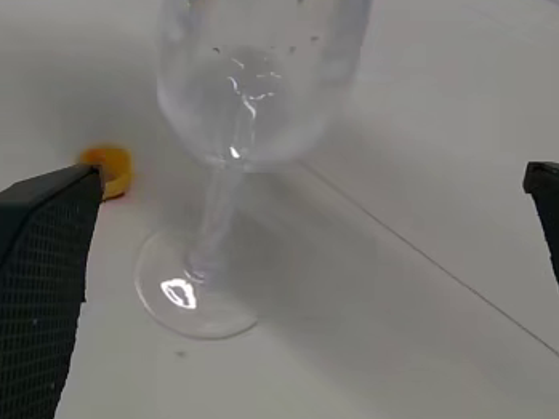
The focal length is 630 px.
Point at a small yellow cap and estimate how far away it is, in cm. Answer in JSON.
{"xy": [119, 178], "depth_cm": 31.2}
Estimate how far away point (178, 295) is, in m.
0.282
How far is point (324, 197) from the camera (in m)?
0.351
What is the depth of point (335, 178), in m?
0.364
